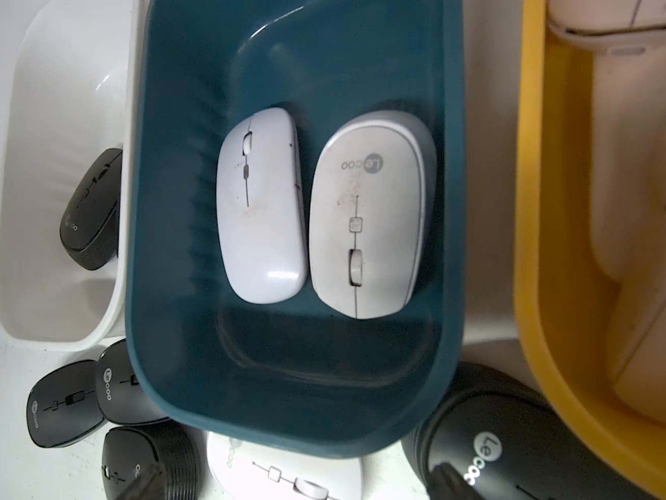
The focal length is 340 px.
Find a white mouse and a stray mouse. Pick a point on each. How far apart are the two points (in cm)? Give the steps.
White mouse: at (258, 177), depth ≈ 19.7 cm
Stray mouse: at (378, 159), depth ≈ 15.8 cm
Difference in the image plane ≈ 5.9 cm
Depth difference = 19.7 - 15.8 = 3.9 cm
Total distance = sqrt(difference in the image plane^2 + depth difference^2) = sqrt(5.9^2 + 3.9^2) = 7.1 cm
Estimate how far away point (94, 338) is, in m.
0.198
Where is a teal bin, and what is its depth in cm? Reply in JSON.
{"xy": [286, 375], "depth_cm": 20.1}
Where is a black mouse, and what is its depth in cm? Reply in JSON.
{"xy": [64, 415], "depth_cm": 27.6}
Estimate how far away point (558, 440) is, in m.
0.124
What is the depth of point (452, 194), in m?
0.109
